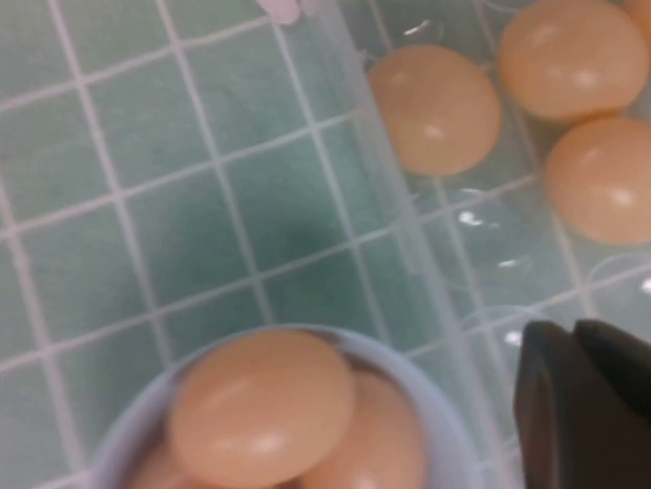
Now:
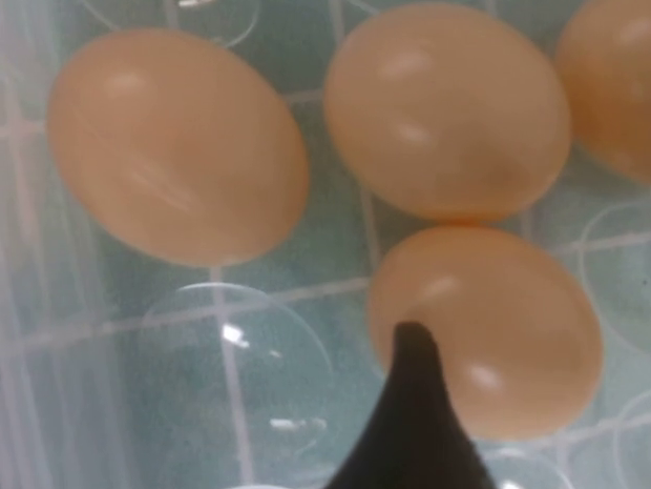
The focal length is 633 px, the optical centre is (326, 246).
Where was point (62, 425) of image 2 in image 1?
[372, 291]
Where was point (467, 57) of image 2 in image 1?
[581, 23]
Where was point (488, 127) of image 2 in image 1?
[601, 59]
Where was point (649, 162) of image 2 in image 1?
out of view
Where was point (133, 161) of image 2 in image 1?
[413, 117]
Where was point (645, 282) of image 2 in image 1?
out of view
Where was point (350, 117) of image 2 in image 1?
[518, 72]
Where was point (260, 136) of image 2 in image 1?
[473, 91]
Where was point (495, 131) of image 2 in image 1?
[605, 61]
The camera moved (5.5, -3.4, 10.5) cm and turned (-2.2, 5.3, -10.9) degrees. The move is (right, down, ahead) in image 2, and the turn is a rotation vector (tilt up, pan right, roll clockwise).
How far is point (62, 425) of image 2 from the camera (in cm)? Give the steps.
Same point in image 1: (372, 291)
Lens distortion: small
With the camera's turn undone = (372, 291) rotated by (2.2, -5.3, 10.9) degrees = (307, 269)
Parallax in x = 307 - 62 = 245 px
Pixels from centre = 307 - 326 = -19 px
Depth = (focal length * move right - pixels from centre * move ahead) / parallax = (633 * 5.5 - (-19) * 10.5) / 245 = (3481.5 - (-199.5)) / 245 = 3681 / 245 = 15.0 cm
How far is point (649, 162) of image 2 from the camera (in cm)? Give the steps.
Same point in image 1: out of view, so can't triangulate
Depth by eye: about 14.8 cm
